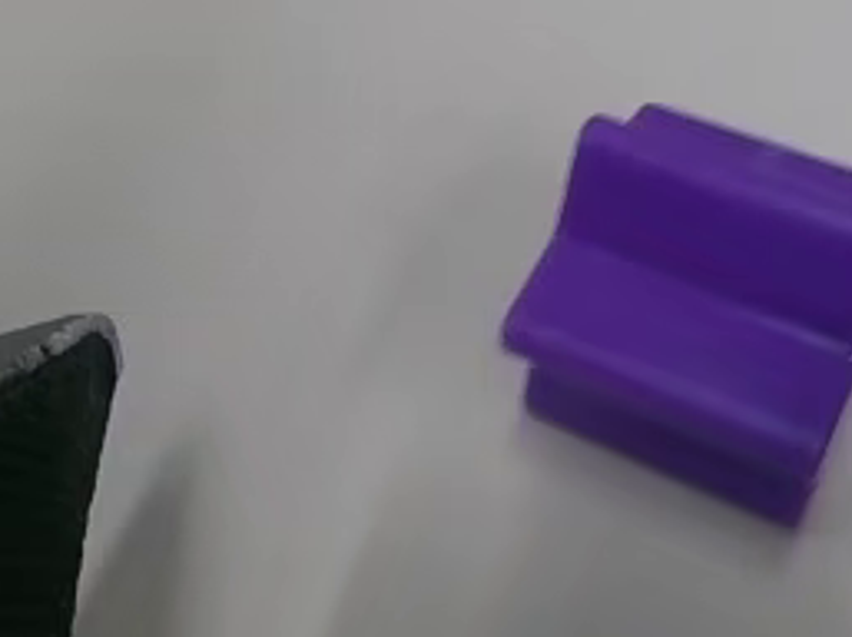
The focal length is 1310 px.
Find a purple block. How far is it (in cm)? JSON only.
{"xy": [697, 313], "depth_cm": 11.6}
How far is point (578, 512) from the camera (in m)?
0.122
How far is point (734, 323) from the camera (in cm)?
11.5
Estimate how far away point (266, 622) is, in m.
0.116
